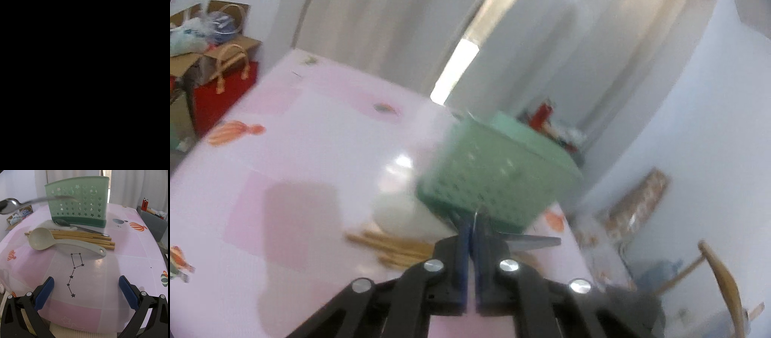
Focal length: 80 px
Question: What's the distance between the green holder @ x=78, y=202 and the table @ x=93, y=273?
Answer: Approximately 0.177 m.

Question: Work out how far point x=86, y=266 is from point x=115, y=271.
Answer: Approximately 0.048 m.

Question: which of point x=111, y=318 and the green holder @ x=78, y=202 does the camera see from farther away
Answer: The green holder @ x=78, y=202.

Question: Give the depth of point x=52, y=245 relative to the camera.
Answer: Approximately 0.155 m.

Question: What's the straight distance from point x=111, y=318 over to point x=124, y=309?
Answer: Approximately 0.023 m.

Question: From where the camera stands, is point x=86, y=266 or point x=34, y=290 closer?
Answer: Point x=34, y=290.

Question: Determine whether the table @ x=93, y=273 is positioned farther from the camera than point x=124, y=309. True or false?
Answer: True.

